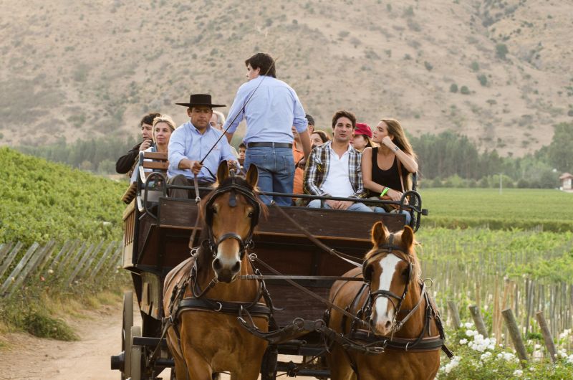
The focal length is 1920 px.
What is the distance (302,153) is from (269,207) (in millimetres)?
6135

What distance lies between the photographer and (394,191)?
17781mm

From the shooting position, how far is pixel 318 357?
59.3ft

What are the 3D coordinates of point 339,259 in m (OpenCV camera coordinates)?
(0.48, 0.63, 17.42)

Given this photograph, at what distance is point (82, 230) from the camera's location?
4394cm

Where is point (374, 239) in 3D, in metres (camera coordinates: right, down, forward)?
(0.65, 0.36, 14.06)

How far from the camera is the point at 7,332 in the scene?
2902 centimetres

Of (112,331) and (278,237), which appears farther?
(112,331)

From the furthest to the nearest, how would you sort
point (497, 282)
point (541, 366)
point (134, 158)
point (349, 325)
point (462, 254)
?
point (462, 254)
point (497, 282)
point (134, 158)
point (541, 366)
point (349, 325)

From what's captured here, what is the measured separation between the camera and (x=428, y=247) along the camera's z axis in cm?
7212

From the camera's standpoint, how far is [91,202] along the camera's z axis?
172 feet

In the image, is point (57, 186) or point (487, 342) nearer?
point (487, 342)

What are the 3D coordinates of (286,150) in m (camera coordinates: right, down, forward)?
(0.00, -0.36, 17.41)

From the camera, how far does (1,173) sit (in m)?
48.7

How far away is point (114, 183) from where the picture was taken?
70.4 m

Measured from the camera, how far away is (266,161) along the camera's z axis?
17.1 meters

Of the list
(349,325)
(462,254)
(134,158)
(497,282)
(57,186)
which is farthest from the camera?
(462,254)

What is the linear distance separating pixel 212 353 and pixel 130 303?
634 cm

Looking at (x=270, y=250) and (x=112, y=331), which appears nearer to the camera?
(x=270, y=250)

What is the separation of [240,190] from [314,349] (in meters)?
2.77

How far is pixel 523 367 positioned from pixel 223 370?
9.16 metres

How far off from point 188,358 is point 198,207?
1823 mm

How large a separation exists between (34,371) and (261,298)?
11.0 m
